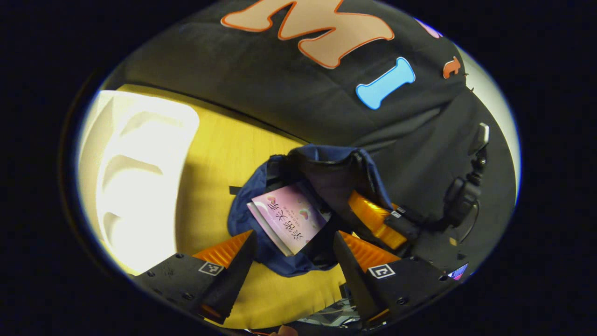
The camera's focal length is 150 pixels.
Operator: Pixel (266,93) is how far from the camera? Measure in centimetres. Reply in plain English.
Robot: About 37.6 centimeters.
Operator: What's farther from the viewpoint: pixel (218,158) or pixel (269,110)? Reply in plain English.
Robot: Pixel (269,110) is further away.
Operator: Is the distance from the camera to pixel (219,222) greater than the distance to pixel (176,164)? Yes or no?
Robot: yes
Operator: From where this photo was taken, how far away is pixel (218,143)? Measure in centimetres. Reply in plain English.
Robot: I'd estimate 38.0 centimeters.
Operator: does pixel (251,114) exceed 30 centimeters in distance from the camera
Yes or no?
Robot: yes
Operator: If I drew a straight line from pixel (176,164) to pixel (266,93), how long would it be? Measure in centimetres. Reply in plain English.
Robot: Estimated: 35.7 centimeters.
